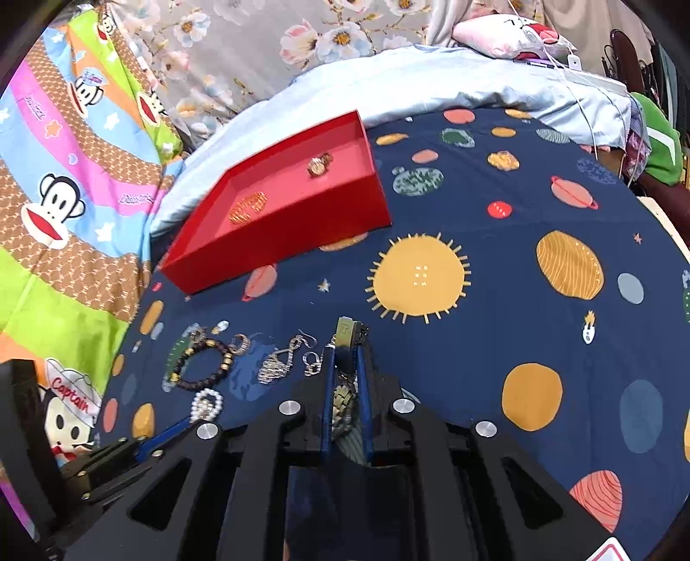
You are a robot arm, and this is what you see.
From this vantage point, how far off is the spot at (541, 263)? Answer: I'd estimate 138 millimeters.
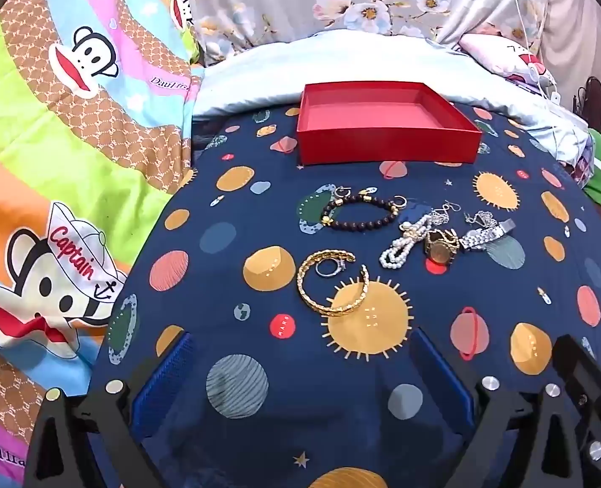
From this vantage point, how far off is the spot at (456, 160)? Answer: I'd estimate 288 millimeters.
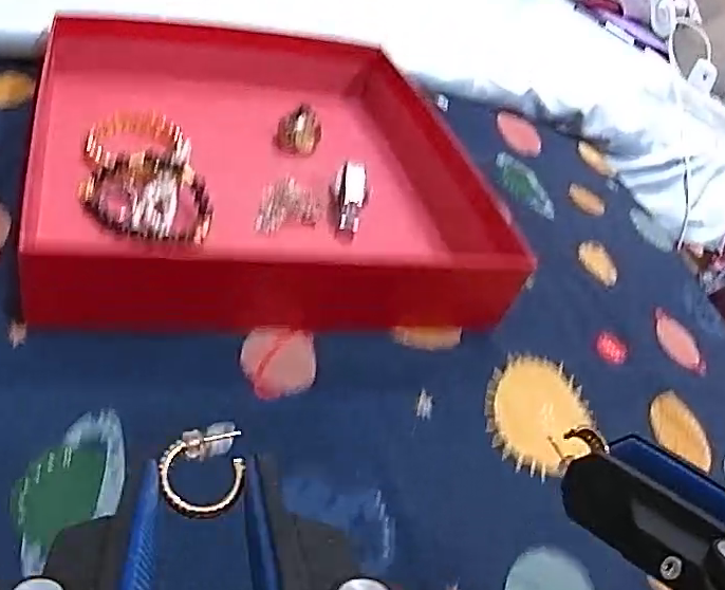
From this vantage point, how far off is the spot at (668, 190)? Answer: I'd estimate 664 millimeters.
